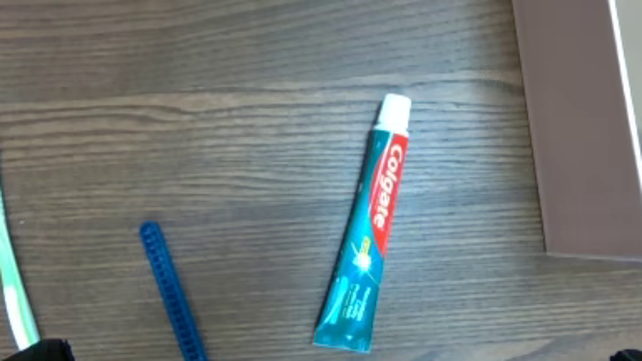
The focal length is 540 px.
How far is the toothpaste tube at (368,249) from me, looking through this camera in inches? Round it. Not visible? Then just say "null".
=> approximately 12 in
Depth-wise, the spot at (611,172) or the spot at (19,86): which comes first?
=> the spot at (611,172)
